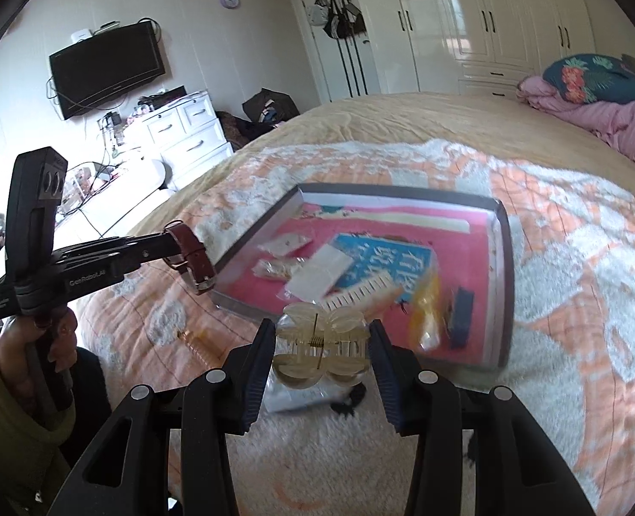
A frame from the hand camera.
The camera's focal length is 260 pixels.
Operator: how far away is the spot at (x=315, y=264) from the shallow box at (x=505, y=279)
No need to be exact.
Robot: 8in
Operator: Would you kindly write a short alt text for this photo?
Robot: A black gripper holds a pale yellow, translucent claw-style hair clip above a bed, with a shallow box of small items behind it.
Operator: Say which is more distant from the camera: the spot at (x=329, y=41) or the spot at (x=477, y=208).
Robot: the spot at (x=329, y=41)
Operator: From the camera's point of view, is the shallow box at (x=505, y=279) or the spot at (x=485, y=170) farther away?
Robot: the spot at (x=485, y=170)
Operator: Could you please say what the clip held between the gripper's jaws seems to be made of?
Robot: It seems to be made mostly of translucent plastic.
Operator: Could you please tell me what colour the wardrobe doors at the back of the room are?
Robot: The wardrobe doors are white.
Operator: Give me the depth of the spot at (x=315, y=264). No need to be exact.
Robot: 11in
